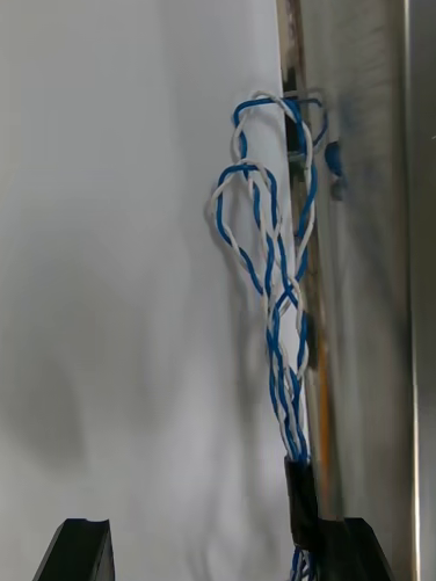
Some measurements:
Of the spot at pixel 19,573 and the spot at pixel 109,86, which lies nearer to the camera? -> It's the spot at pixel 109,86.
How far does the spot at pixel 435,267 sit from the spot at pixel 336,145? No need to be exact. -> Around 3 centimetres.
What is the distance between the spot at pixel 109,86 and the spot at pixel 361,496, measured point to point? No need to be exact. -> About 12 centimetres, straight-line.
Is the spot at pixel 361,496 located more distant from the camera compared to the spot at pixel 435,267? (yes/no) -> yes
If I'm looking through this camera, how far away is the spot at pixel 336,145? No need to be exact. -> 10 centimetres or so.
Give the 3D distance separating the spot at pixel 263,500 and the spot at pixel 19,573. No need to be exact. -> Around 7 centimetres, point to point.
